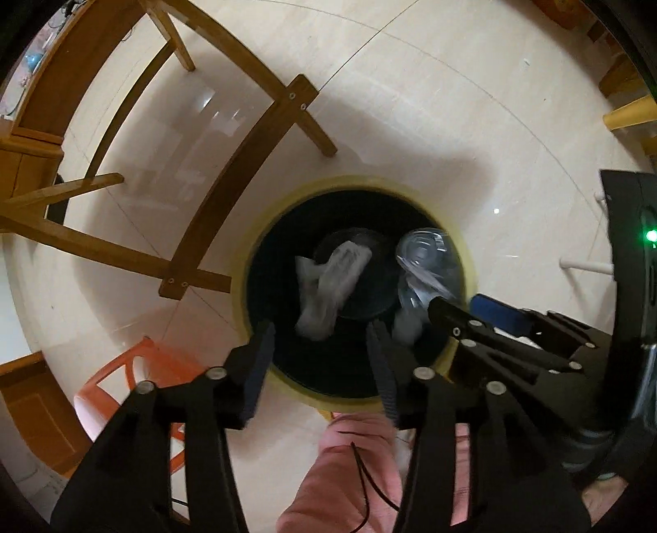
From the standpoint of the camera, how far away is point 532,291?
42.9 centimetres

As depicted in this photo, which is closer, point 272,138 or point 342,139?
point 272,138

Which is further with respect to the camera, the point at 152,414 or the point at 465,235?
the point at 465,235

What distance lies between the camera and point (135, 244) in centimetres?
58.1

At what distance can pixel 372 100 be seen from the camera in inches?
17.82

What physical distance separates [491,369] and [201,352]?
0.65 meters

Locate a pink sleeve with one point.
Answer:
(353, 463)

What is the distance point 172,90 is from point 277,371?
79.6 centimetres

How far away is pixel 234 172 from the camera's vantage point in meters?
0.33

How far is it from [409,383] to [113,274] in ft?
2.90

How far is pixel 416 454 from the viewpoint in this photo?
45 mm

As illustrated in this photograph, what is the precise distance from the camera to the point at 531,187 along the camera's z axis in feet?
1.34

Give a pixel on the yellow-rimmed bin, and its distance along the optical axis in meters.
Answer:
[468,262], 0.215 meters

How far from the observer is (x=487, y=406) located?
0.185 ft

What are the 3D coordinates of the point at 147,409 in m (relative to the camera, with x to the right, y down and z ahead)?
(-0.053, 0.047, 0.053)

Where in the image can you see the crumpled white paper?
[328,287]

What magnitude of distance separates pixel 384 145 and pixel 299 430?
0.71 meters

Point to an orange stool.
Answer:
(135, 381)

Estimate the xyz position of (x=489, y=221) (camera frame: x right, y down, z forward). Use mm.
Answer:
(347, -76, 438)

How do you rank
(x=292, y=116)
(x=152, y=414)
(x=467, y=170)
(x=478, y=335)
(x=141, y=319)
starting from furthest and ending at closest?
(x=141, y=319) > (x=467, y=170) > (x=292, y=116) > (x=478, y=335) > (x=152, y=414)

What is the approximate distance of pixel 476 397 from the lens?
64mm
